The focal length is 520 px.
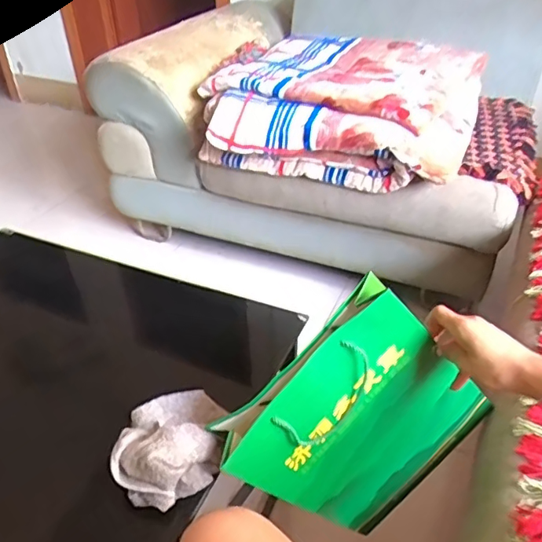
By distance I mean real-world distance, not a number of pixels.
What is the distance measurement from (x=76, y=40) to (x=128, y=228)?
110.7 centimetres

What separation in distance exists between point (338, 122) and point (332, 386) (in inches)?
30.47

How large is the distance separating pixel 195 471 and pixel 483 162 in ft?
3.421

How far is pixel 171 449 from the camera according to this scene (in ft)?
1.978

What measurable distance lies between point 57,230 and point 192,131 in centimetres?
90.2

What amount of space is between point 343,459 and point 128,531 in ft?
0.950

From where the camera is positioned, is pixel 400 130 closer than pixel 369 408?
No

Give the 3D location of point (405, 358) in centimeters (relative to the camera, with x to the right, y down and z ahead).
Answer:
(17.1, 11.1, 66.4)

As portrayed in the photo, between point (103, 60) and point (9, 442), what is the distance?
1.110 m

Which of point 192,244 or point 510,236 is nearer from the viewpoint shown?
point 510,236

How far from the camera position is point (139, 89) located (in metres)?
1.382

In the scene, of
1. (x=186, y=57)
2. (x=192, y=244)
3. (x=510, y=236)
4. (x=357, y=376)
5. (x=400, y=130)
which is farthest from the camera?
(x=192, y=244)

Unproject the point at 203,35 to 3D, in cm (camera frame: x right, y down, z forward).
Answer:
(-19.6, -68.6, 152.9)

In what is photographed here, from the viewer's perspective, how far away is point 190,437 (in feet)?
2.041

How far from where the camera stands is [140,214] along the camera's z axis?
1747 mm

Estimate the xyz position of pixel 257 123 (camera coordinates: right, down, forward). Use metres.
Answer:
(-0.034, -0.363, 1.293)

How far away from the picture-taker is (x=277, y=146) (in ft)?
4.191

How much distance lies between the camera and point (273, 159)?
1.315 meters

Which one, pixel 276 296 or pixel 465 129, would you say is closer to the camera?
pixel 465 129

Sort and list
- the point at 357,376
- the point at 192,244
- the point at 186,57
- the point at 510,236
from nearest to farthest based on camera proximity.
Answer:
the point at 357,376
the point at 510,236
the point at 186,57
the point at 192,244

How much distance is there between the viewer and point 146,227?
181.3 centimetres

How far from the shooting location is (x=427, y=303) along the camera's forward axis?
1.528m

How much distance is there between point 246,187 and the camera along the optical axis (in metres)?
1.434
